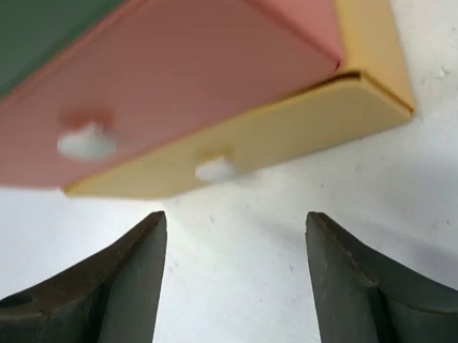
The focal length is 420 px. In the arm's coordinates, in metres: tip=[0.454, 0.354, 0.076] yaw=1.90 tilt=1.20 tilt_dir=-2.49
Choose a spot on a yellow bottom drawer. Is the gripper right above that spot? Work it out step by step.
Yellow bottom drawer: at (287, 129)
Going straight down, the gripper lands at: (341, 234)
Offset right in the picture ≈ 0.003 m
Offset up in the picture ≈ 0.042 m
Picture right, in the arm's axes = (cos(yaw), sin(yaw)) = (cos(1.90), sin(1.90)) = (-0.323, 0.946)
Picture up, in the arm's axes = (-sin(yaw), cos(yaw)) = (-0.946, -0.323)
Move = offset right × picture right + offset up × picture up = 0.003 × (-0.323, 0.946) + 0.042 × (-0.946, -0.323) = (-0.041, -0.011) m
New position = tip + move = (0.454, 0.354) + (-0.041, -0.011) = (0.413, 0.343) m
Distance to move = √((-0.041)² + (-0.011)²) = 0.042 m
Lined up (within 0.02 m)? 0.042 ≥ 0.02, so no
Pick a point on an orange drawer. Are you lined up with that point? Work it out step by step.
Orange drawer: at (180, 59)
Going straight down, the gripper lands at: (341, 234)
Offset right in the picture ≈ 0.014 m, ignoring height (the point only appears left of the landing spot because of the viewpoint)
Offset up in the picture ≈ 0.044 m
Picture right, in the arm's axes = (cos(yaw), sin(yaw)) = (cos(1.90), sin(1.90)) = (-0.323, 0.946)
Picture up, in the arm's axes = (-sin(yaw), cos(yaw)) = (-0.946, -0.323)
Move = offset right × picture right + offset up × picture up = 0.014 × (-0.323, 0.946) + 0.044 × (-0.946, -0.323) = (-0.046, -0.001) m
New position = tip + move = (0.454, 0.354) + (-0.046, -0.001) = (0.408, 0.353) m
Distance to move = √((-0.046)² + (-0.001)²) = 0.046 m
Lined up (within 0.02 m)? 0.046 ≥ 0.02, so no
